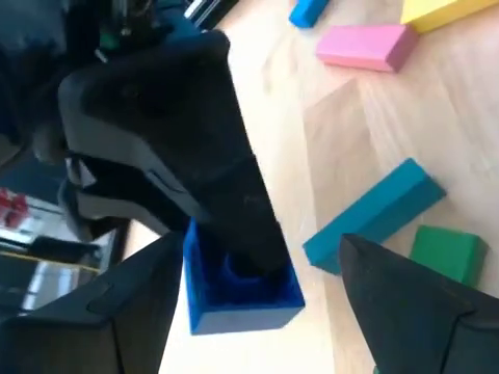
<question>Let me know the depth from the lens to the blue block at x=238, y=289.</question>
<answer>Looks like 104 millimeters.</answer>
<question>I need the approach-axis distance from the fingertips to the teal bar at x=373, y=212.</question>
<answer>Around 54 millimeters forward.</answer>
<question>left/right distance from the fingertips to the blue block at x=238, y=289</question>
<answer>9 millimeters to the left, approximately.</answer>
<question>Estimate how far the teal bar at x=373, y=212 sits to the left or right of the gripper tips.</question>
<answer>I'd say 57 millimeters to the right.</answer>
